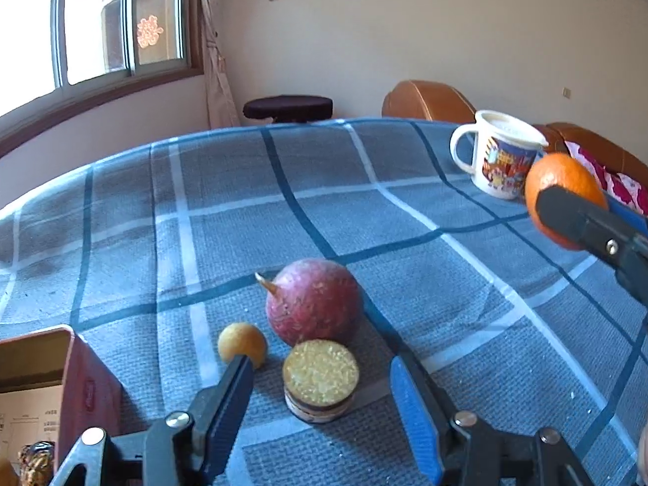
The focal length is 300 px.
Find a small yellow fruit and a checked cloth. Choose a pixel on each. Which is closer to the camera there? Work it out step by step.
Small yellow fruit: at (243, 343), depth ≈ 14.7 cm
Checked cloth: at (478, 291), depth ≈ 20.3 cm
Compare the depths: 14.7 < 20.3
Closer: small yellow fruit
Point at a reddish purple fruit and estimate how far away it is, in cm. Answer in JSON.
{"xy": [313, 301], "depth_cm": 13.9}
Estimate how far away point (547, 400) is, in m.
0.134
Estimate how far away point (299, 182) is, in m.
0.302
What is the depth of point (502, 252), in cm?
24.4
